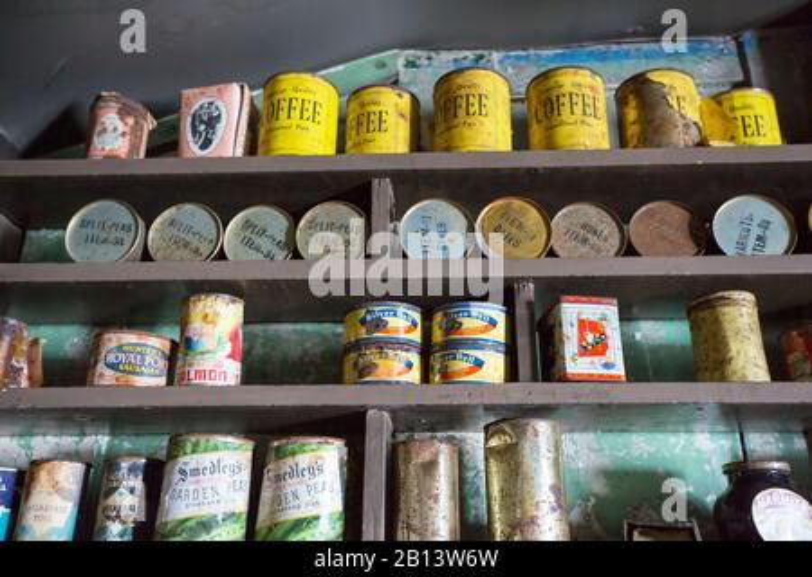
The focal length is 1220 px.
The breadth of the round tin lid near 755,226 is about 9 centimeters.
The real-world width of the yellow coffee tin near 471,112 is close to 9 centimeters.
In this image, the depth of the yellow coffee tin near 471,112 is roughly 132 centimeters.
The span of the smedleys garden peas can near 204,489 from edge to edge is 8 centimeters.
